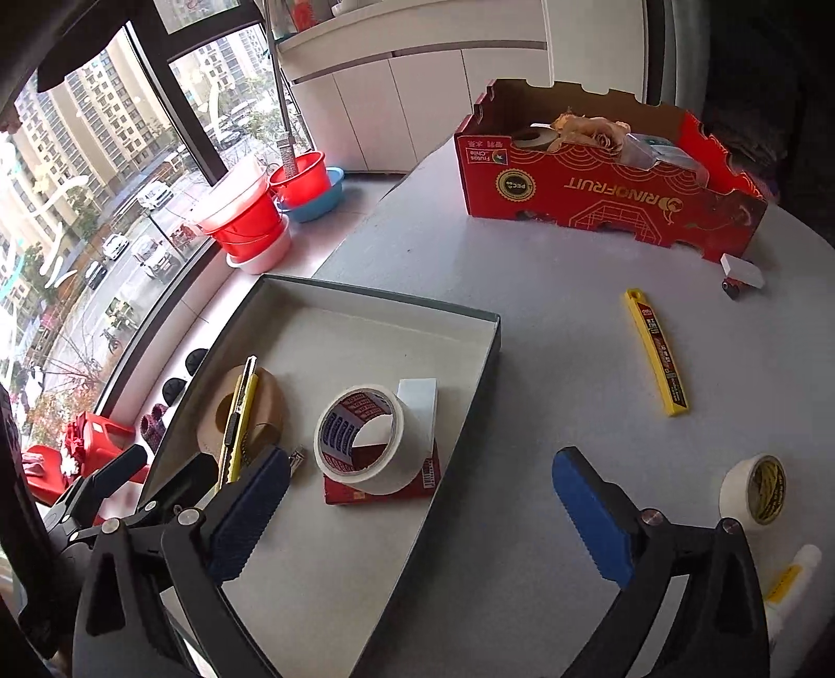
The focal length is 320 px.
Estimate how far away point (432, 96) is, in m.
0.878
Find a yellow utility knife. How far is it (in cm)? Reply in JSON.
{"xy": [659, 354], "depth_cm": 17.4}
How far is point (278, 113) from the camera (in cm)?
110.8
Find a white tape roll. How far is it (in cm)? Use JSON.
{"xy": [404, 455], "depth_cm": 14.1}
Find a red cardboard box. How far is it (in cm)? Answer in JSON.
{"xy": [578, 186], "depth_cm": 21.7}
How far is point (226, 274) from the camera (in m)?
1.297
